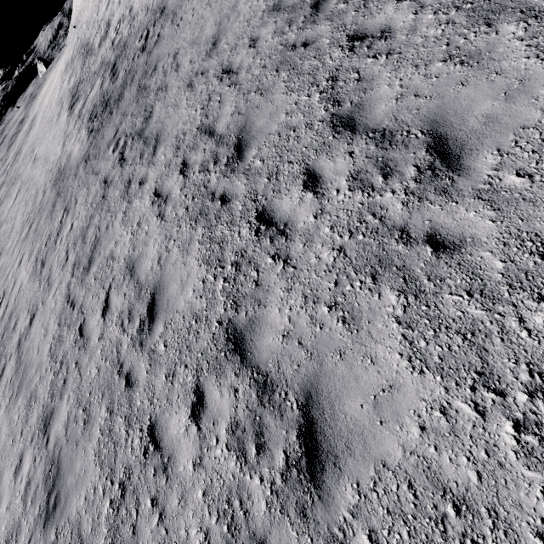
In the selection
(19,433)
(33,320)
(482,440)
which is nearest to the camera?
(482,440)

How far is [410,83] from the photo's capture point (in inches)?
169

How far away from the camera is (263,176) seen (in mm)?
5375

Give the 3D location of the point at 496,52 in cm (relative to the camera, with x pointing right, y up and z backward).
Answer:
(308, 301, -373)

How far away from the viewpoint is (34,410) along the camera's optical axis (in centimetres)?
695

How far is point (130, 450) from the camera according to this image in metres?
4.68

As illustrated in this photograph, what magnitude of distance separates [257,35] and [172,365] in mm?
8927

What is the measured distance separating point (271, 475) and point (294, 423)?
26.0 inches

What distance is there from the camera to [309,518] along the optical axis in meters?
2.95

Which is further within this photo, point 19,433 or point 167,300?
point 19,433

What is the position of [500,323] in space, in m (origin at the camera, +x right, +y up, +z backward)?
(2.26, -0.51, -2.69)

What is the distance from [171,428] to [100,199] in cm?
857

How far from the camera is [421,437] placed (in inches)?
106

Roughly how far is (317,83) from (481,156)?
3.64 meters

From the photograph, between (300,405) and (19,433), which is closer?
(300,405)

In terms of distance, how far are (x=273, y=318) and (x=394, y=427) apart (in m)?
2.00

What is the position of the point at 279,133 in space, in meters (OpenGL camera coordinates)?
(0.15, 2.86, -5.59)

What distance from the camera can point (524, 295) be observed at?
2.67 m

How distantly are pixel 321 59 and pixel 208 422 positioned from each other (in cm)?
722

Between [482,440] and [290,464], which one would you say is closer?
[482,440]

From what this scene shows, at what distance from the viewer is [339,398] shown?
127 inches

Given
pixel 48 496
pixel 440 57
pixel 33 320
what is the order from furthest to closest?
pixel 33 320
pixel 48 496
pixel 440 57

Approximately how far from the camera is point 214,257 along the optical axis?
529cm
